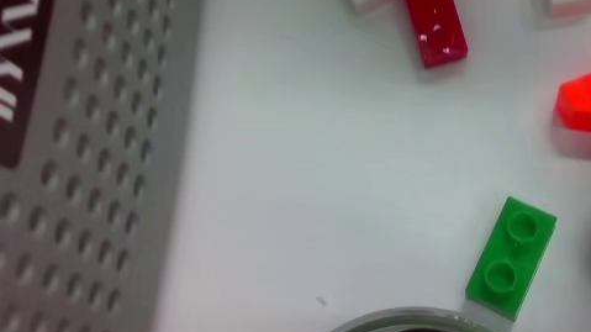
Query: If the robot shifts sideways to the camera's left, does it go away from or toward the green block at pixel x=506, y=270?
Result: away from
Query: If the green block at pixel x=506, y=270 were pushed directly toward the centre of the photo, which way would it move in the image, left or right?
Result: left
